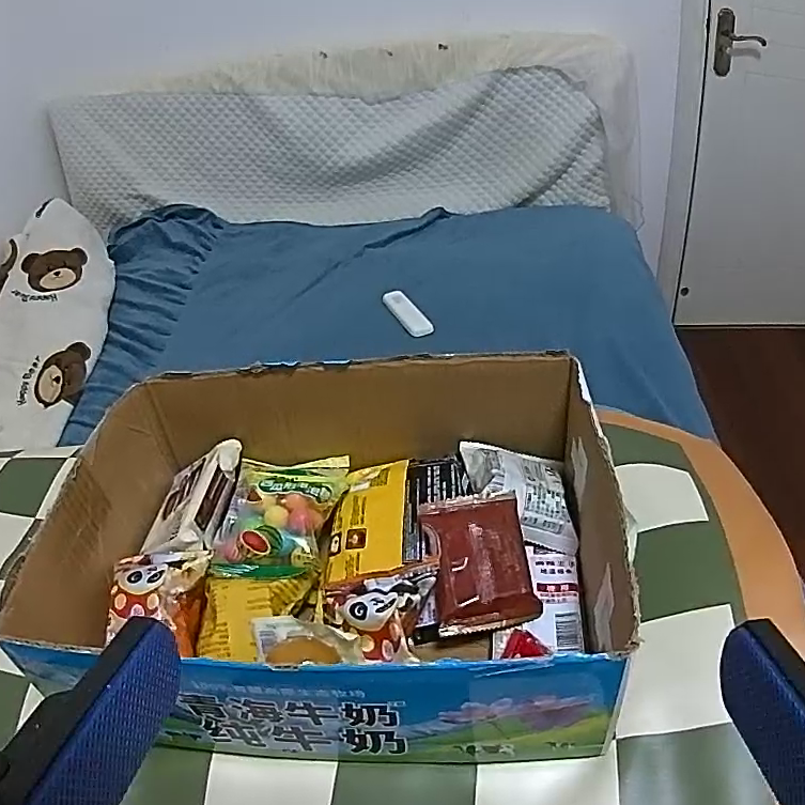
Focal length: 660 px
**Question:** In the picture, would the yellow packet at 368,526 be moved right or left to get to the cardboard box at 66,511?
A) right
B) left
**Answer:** B

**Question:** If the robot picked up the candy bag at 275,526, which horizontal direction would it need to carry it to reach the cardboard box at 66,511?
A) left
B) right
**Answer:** A

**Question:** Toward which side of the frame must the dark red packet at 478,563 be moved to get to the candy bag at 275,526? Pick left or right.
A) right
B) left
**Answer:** B

